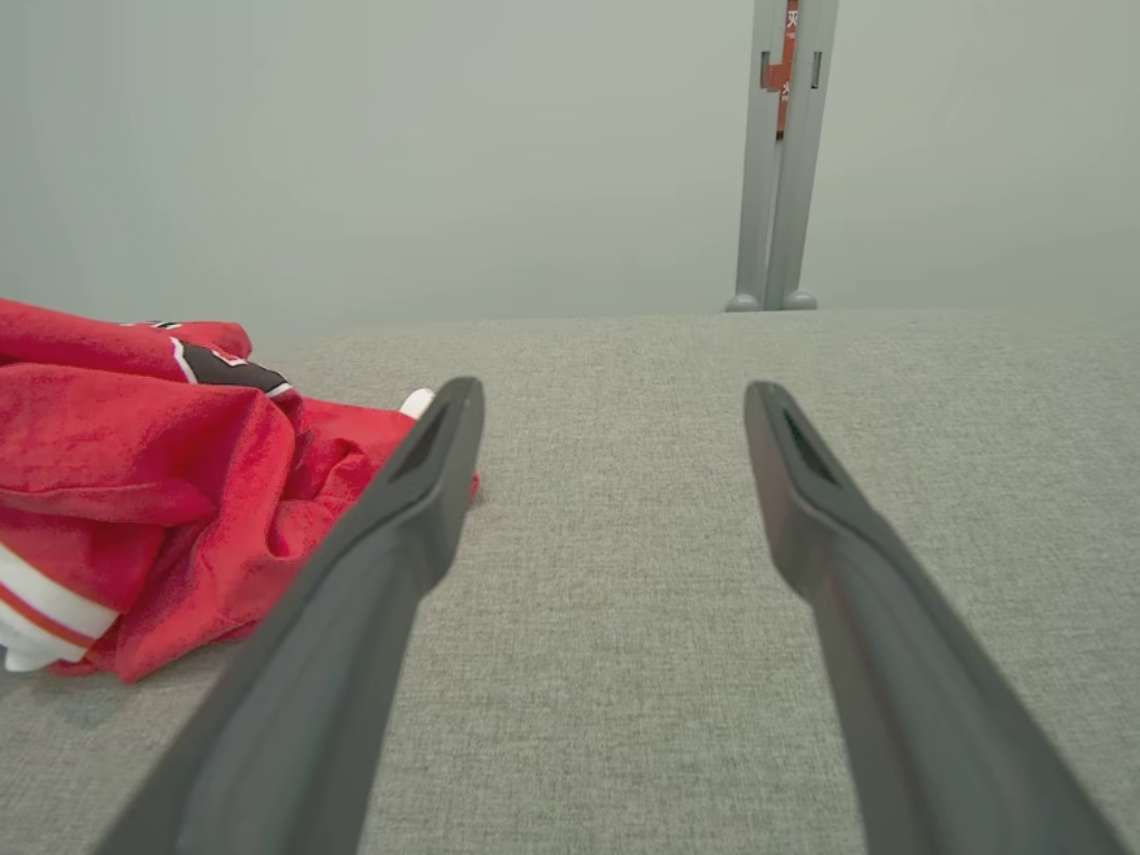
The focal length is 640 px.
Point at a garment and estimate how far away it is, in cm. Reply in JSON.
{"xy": [42, 463], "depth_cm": 17.4}
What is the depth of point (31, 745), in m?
0.194
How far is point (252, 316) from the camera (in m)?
0.749
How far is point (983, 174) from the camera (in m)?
0.679
